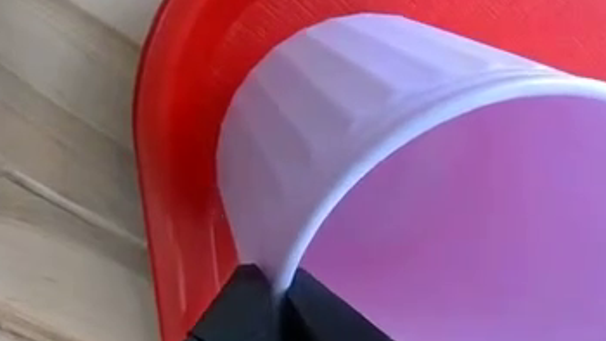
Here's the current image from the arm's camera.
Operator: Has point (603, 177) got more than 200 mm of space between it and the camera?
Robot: no
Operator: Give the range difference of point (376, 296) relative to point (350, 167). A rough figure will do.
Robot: 74 mm
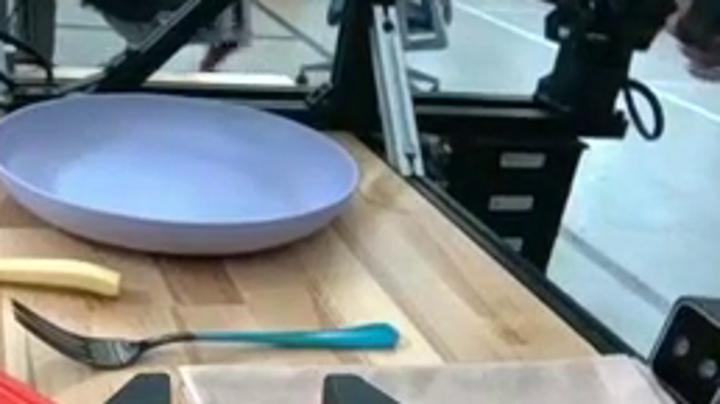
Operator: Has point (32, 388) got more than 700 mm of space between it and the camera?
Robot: no
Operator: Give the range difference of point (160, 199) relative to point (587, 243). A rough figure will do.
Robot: -2609 mm
